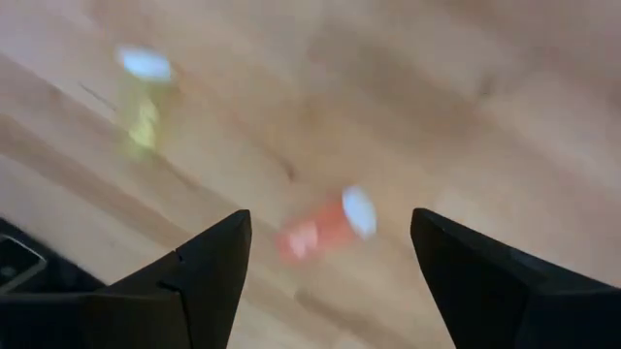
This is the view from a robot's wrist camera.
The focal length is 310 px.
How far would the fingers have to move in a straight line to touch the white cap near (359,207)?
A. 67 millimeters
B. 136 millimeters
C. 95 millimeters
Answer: C
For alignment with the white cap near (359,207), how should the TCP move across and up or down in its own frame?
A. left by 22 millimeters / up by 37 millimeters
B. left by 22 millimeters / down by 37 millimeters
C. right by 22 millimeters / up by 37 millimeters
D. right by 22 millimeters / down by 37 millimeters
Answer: D
